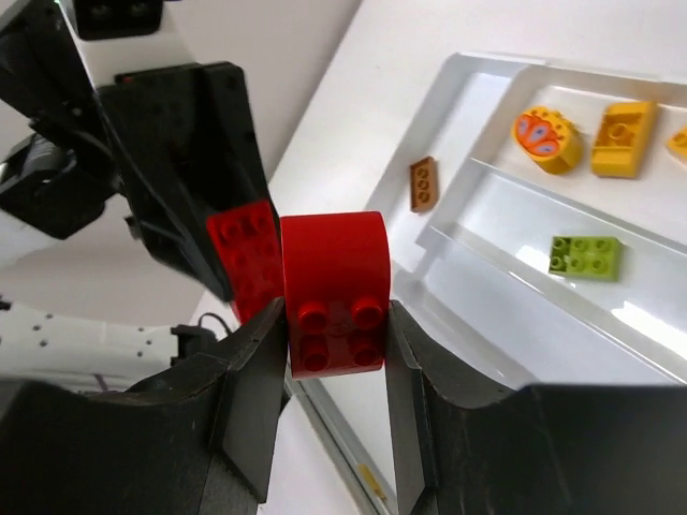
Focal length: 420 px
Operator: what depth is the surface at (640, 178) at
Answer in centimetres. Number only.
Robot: 32.9
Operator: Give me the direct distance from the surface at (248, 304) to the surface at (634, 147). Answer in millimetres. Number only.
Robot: 308
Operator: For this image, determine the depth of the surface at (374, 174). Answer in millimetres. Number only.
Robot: 587
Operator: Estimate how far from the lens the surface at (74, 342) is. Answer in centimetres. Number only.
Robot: 47.6
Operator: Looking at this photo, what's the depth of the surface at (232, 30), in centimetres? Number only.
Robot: 69.5
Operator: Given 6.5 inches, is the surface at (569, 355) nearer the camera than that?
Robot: No.
